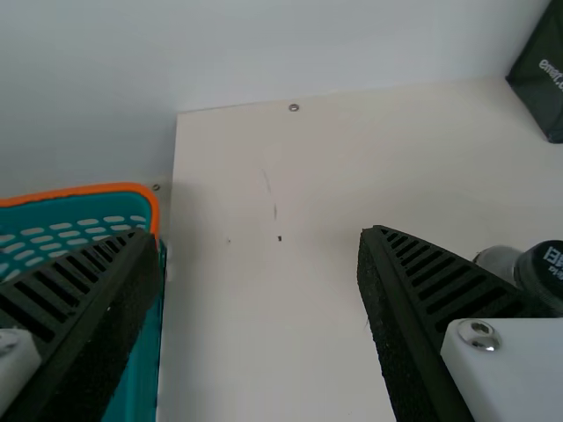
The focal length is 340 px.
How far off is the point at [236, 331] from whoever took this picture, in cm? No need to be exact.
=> 34cm
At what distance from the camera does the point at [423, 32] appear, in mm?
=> 439mm
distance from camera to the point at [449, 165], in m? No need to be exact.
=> 0.43m
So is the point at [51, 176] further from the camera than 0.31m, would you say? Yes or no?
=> yes
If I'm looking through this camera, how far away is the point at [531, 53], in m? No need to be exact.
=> 0.45m
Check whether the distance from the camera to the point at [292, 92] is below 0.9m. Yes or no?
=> yes
